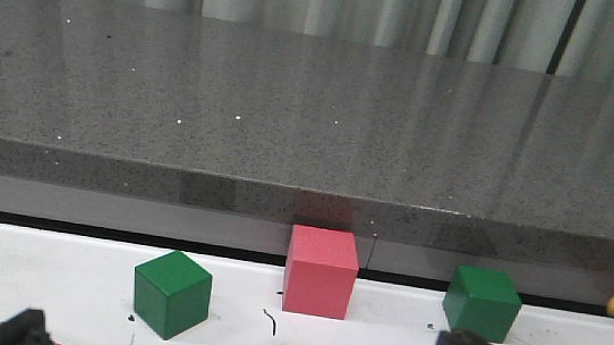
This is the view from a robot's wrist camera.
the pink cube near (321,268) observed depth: 48.7 cm
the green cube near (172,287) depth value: 45.0 cm
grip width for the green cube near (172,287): 7.5 cm
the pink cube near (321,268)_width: 6.2 cm
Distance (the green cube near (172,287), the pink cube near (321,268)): 13.1 cm
